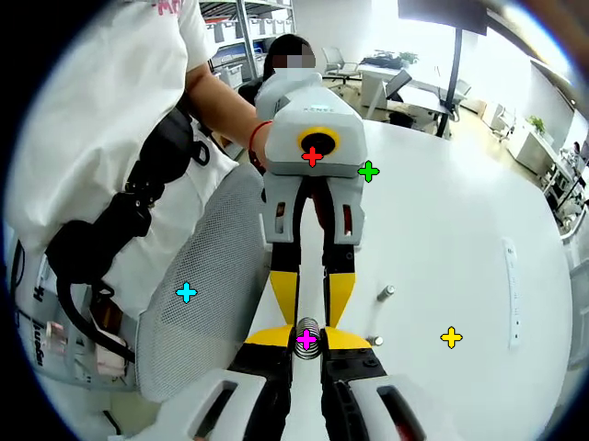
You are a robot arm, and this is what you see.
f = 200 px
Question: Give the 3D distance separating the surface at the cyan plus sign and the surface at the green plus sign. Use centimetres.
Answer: around 49 centimeters

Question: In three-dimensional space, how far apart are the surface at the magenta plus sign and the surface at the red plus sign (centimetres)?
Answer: around 12 centimeters

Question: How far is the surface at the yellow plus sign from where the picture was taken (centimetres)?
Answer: around 24 centimeters

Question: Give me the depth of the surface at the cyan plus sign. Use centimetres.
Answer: around 25 centimeters

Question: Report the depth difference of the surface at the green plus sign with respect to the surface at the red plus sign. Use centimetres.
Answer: around 34 centimeters

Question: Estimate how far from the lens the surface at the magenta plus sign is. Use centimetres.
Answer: around 10 centimeters

